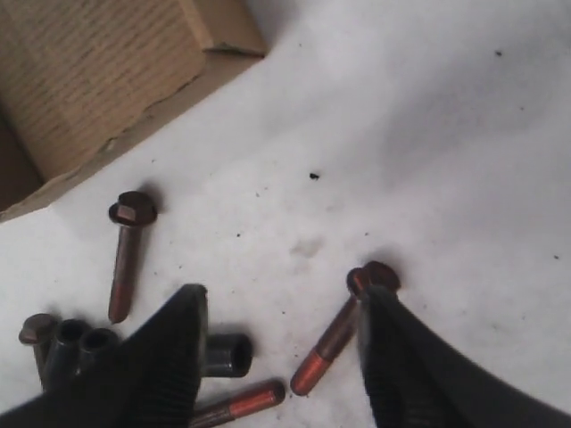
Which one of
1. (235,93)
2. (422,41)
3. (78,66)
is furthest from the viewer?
(78,66)

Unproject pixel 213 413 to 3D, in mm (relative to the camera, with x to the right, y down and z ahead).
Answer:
(-35, 107, 214)

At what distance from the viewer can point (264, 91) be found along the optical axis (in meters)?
0.169

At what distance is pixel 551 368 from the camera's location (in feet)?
0.505

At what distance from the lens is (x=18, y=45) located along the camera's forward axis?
209 mm

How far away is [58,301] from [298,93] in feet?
0.620

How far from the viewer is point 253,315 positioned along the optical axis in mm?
199

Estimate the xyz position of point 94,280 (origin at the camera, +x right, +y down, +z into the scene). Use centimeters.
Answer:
(-10.2, 4.6, 23.5)

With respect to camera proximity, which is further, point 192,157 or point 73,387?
point 192,157

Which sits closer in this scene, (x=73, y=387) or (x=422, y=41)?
(x=73, y=387)

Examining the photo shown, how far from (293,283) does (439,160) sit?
0.258 ft

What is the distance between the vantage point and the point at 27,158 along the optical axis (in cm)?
22.6

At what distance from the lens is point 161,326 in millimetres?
90

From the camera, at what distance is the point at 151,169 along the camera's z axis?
0.657 ft

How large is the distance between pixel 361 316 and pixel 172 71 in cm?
12.4

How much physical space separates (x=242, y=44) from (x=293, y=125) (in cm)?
3.8

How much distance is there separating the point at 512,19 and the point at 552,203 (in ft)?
0.193

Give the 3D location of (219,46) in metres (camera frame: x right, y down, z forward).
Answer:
(-0.019, -0.044, 0.130)

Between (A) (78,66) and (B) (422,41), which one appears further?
(A) (78,66)

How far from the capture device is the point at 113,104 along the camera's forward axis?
0.196 meters

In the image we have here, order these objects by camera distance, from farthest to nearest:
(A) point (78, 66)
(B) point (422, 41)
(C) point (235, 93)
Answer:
(A) point (78, 66), (C) point (235, 93), (B) point (422, 41)

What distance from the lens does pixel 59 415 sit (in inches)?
2.37

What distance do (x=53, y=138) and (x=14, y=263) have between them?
0.092 meters
